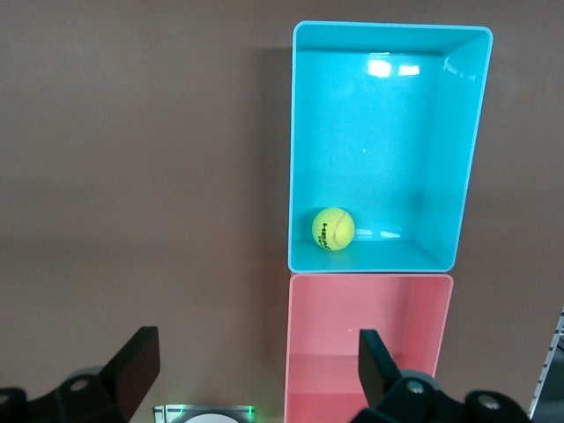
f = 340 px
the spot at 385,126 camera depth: 53.0 centimeters.
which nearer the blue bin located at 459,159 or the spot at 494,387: The blue bin located at 459,159.
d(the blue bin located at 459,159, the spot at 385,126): 12.1 centimeters.
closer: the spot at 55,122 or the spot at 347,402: The spot at 55,122.
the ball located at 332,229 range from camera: 52.8 centimeters.
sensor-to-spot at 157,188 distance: 53.8 centimeters.
